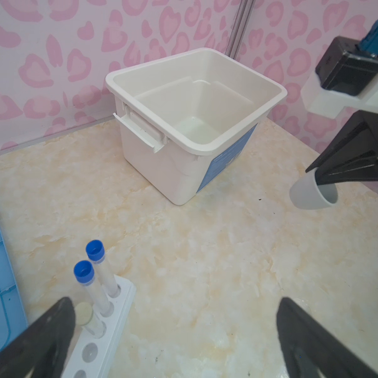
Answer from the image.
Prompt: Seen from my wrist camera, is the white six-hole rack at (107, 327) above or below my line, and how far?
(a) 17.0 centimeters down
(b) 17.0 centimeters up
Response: a

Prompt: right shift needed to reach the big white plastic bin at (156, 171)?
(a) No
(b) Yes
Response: a

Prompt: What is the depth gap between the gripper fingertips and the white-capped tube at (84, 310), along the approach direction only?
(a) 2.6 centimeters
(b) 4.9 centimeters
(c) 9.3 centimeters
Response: b

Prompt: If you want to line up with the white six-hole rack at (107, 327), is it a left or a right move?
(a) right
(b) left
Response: b

